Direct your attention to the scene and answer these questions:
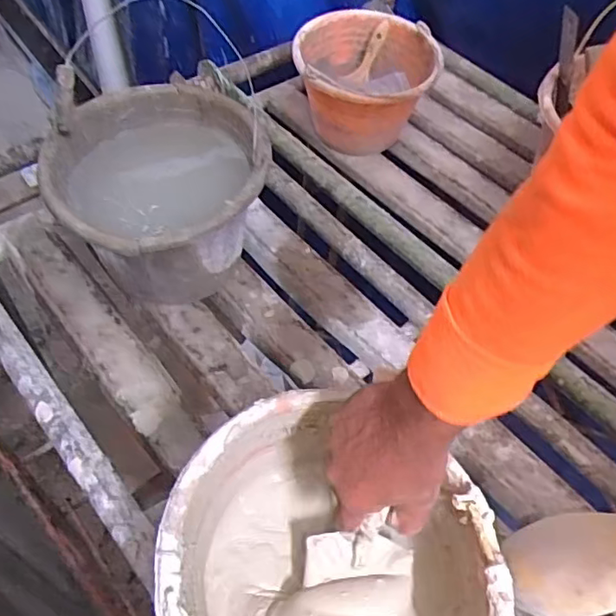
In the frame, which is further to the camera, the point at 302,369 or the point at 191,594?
the point at 302,369

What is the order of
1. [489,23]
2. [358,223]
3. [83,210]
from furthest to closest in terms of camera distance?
[489,23] > [358,223] > [83,210]

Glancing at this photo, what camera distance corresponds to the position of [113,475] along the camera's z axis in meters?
0.685

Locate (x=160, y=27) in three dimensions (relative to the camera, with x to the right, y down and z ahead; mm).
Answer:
(-545, -1038, 2156)

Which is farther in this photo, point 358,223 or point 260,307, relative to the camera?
point 358,223

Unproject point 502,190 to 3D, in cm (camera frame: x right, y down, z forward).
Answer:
(34.1, -20.6, 102.4)

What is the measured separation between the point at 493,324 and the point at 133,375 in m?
0.538

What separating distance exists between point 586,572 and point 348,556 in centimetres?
27.0

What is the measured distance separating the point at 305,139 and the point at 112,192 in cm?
45.3

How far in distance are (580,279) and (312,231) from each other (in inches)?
27.58

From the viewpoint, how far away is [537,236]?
0.297 m

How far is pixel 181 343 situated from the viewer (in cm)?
80.4

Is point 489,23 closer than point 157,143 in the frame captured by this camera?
No

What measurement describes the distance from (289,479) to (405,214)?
554mm

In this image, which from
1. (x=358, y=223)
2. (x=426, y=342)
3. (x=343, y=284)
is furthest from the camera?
(x=358, y=223)

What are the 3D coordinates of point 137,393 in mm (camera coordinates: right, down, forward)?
(-218, 109, 748)

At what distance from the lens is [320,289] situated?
87.9 centimetres

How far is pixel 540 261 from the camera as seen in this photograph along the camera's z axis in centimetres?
30.3

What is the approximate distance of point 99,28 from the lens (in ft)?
7.557

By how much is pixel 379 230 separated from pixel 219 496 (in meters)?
0.556

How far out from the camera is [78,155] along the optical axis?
78.1cm

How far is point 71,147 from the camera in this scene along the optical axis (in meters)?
0.773

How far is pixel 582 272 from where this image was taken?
0.969 ft
